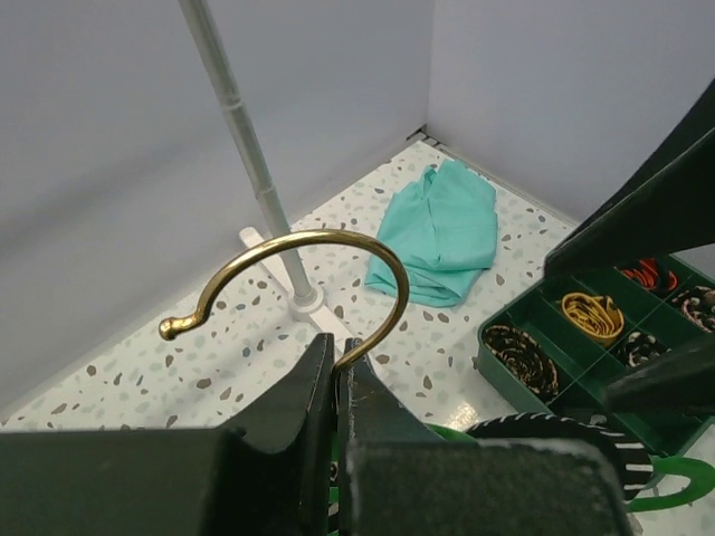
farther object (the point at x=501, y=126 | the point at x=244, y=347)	The point at x=501, y=126.
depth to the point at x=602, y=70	61.6 cm.
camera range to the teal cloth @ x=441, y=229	73.3 cm.
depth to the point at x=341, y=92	73.2 cm.
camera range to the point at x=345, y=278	70.6 cm.
